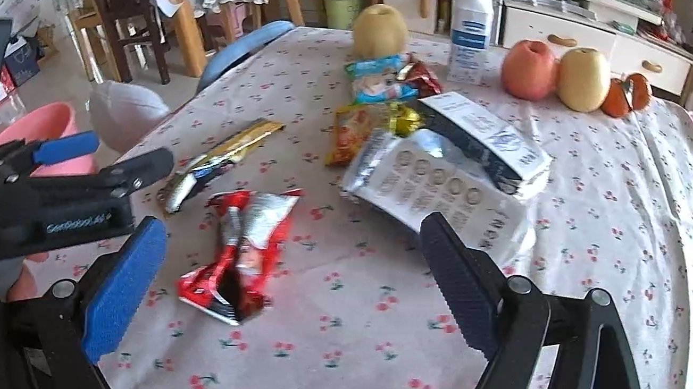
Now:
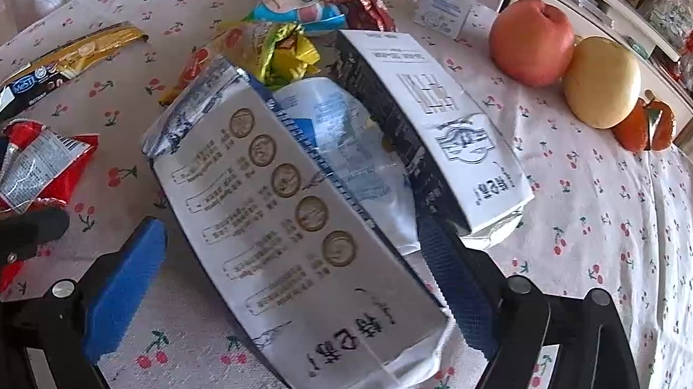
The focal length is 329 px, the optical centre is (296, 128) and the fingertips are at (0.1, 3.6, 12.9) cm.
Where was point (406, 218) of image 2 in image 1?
[490, 184]
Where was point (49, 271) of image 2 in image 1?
[295, 282]
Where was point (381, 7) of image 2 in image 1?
[435, 78]
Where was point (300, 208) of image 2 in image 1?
[450, 186]
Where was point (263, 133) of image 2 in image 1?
[420, 159]
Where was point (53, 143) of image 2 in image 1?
[273, 198]
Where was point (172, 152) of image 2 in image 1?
[364, 185]
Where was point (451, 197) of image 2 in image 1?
[509, 168]
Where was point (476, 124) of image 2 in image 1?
[509, 131]
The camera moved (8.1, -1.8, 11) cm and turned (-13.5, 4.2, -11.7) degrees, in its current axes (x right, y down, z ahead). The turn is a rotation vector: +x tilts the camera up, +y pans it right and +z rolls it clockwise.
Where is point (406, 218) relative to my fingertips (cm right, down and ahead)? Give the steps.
Same point in image 1: (490, 184)
Lens distortion: too large to triangulate
Estimated depth: about 12.7 cm
Right of the camera: about 4.6 cm
Down from the camera: about 3.7 cm
Offset = (right, down, depth) - fingertips = (4.6, 3.7, 12.7) - (0.1, 3.6, 12.9) = (4.5, 0.1, -0.2) cm
Between the fingers? maybe
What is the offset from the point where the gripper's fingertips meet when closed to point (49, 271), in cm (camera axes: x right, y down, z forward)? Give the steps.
Same point in image 1: (295, 282)
Lens distortion: too large to triangulate
Estimated depth: about 11.1 cm
Right of the camera: about -11.7 cm
Down from the camera: about 6.8 cm
Offset = (right, down, depth) - fingertips = (-11.7, 6.8, 11.1) - (0.1, 3.6, 12.9) = (-11.8, 3.2, -1.8) cm
Between the fingers? no
